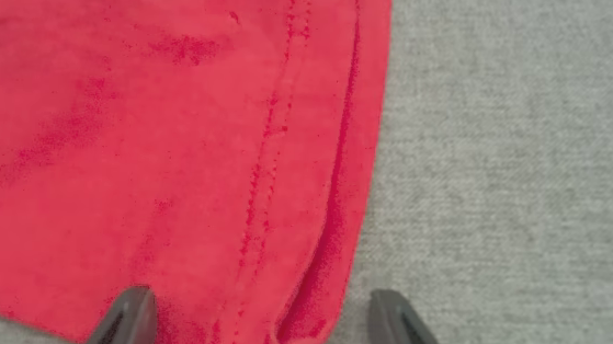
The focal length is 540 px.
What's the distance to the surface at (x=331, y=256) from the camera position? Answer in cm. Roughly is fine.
11
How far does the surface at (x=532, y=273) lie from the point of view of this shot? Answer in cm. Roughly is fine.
11
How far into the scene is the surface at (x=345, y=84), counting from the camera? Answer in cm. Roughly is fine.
13
